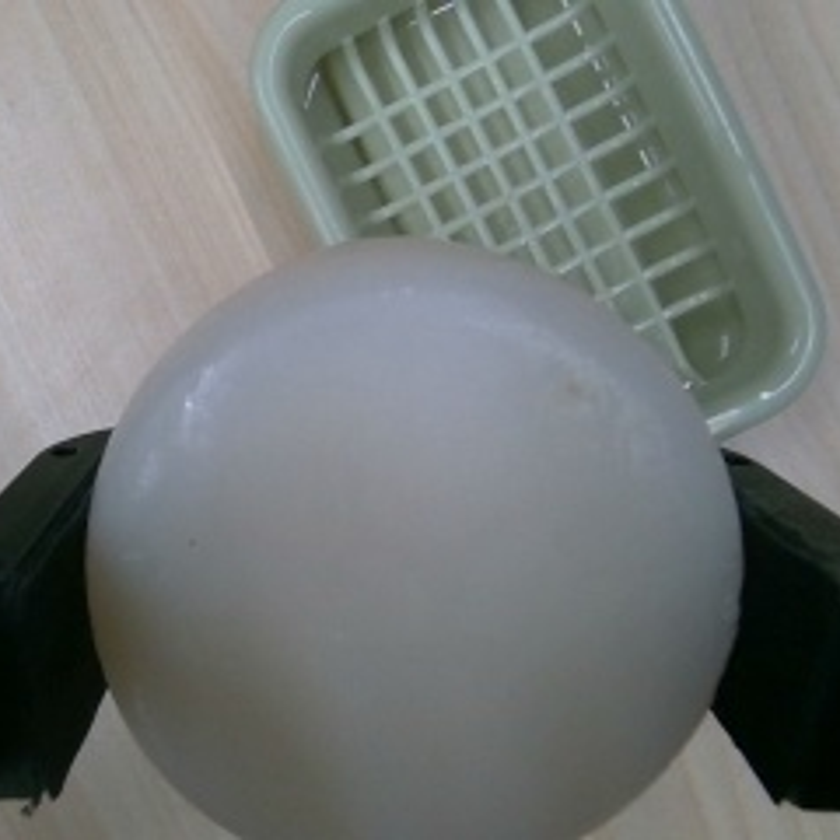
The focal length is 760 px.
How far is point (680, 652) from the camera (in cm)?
7.3
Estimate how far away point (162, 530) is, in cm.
7.2
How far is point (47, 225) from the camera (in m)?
0.192
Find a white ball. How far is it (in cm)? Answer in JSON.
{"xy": [418, 530], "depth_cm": 6.9}
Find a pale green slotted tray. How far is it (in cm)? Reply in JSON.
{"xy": [516, 127], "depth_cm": 16.7}
